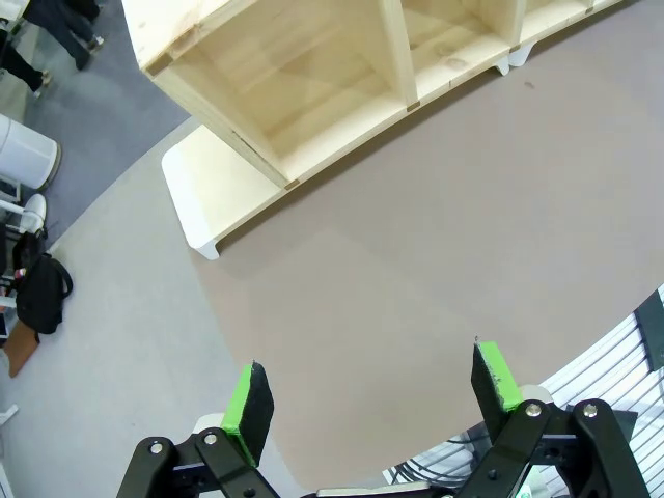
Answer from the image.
is pixel (515, 80) further away than 90 centimetres from cam
(Y/N)
Answer:
N
what is distance of pixel (510, 365) to the camera
Use centimeters.
Answer:
43.2
Quick one: depth of pixel (447, 231)? Use centimeters.
Answer:
48.7
Next, the distance between pixel (510, 365) and pixel (588, 234). Use centimeters.
Answer:
20.7
Which has the larger distance to the camera, pixel (211, 336) or pixel (588, 234)?
Answer:
pixel (211, 336)
